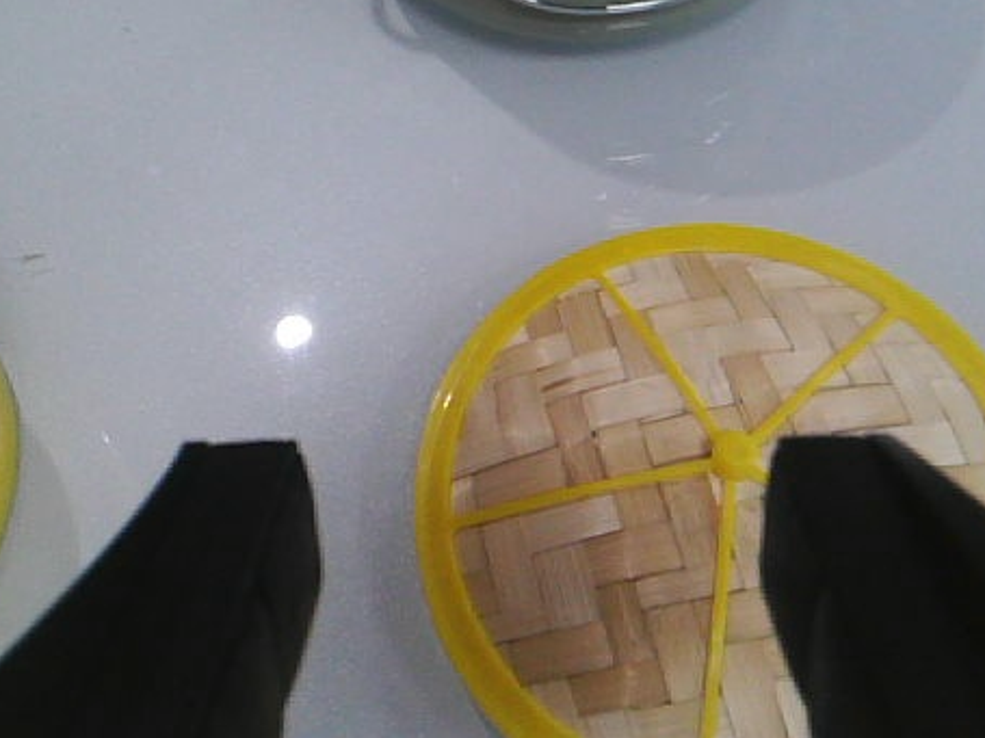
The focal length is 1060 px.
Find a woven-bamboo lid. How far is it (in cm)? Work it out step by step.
Location: (609, 418)
Endpoints: (483, 706), (916, 292)
Size in pixels = √((916 - 483)² + (706 - 292)²) = 599 px
True size ≈ 22.0 cm
Depth = focal length · true size / size in pixels = 1060 · 22.0 / 599 = 38.9 cm
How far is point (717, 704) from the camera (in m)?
0.331
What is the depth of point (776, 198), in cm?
46.5
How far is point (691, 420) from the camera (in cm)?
36.9
